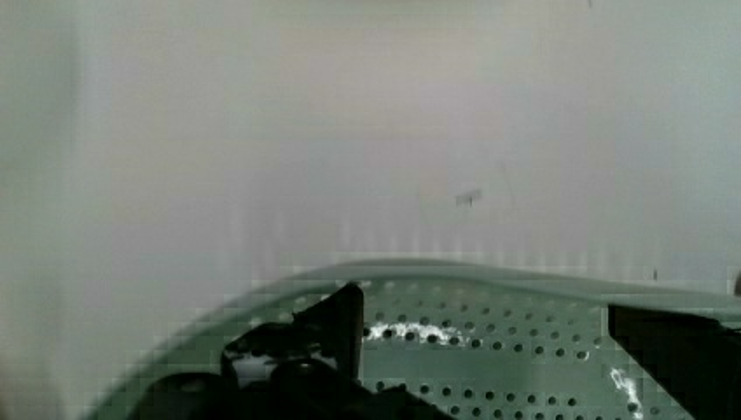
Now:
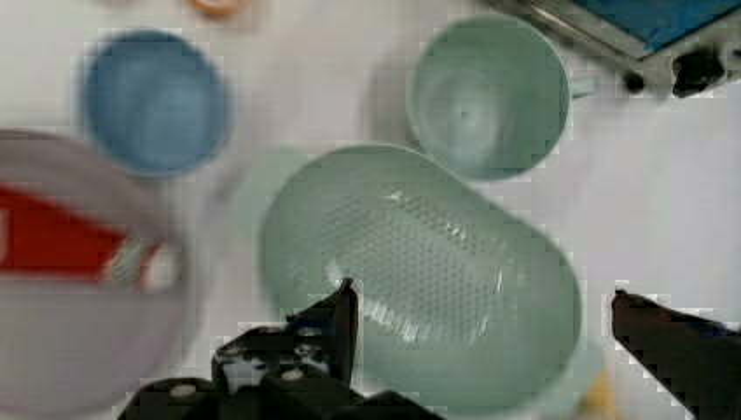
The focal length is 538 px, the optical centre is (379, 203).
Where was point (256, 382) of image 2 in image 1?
on the gripper
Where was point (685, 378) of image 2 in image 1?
on the gripper
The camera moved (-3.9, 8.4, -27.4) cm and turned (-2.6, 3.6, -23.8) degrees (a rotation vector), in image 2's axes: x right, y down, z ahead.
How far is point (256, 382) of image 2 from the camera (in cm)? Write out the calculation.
In image 1: it moves with the camera, so can't triangulate
Depth by eye ≈ 10.6 cm
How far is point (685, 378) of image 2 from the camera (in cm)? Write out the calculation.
In image 1: it moves with the camera, so can't triangulate
Depth by eye ≈ 13.3 cm
